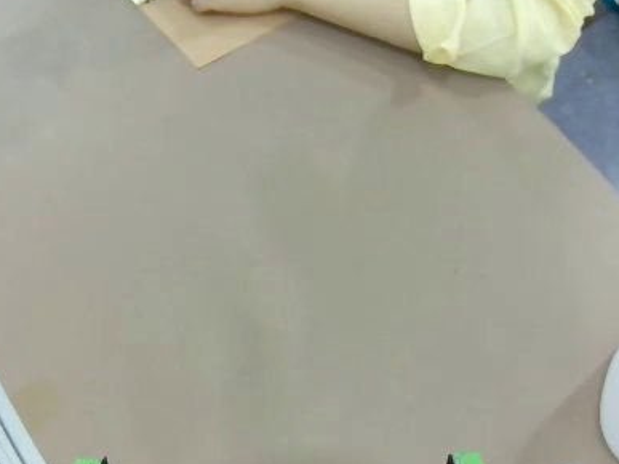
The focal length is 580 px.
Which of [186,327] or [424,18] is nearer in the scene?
[186,327]

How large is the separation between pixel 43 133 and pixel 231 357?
0.318m

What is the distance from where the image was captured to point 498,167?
1.826 ft

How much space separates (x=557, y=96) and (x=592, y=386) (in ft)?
4.922

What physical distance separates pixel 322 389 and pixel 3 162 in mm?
402

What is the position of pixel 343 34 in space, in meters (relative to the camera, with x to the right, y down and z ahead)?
(0.038, -0.221, 0.625)

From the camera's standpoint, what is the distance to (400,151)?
561 millimetres

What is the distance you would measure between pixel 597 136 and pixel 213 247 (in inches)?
61.72

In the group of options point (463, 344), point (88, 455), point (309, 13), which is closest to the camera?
point (88, 455)

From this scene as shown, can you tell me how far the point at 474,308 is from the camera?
49.5cm

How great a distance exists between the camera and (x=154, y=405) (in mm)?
455

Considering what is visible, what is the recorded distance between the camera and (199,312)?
0.489m

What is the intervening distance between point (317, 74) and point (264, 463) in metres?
0.388

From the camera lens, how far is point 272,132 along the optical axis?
56.8cm

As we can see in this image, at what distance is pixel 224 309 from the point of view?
491 millimetres

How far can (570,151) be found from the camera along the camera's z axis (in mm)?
569

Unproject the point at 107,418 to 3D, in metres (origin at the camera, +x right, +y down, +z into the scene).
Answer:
(-0.169, 0.153, 0.449)

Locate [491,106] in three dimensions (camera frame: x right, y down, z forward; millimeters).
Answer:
(192, -136, 588)

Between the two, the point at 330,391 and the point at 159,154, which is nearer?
the point at 330,391

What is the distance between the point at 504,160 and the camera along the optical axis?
0.560 metres

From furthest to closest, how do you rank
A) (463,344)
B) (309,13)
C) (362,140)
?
1. (309,13)
2. (362,140)
3. (463,344)

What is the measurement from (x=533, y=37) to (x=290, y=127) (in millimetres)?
268

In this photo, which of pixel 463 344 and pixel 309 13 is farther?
pixel 309 13
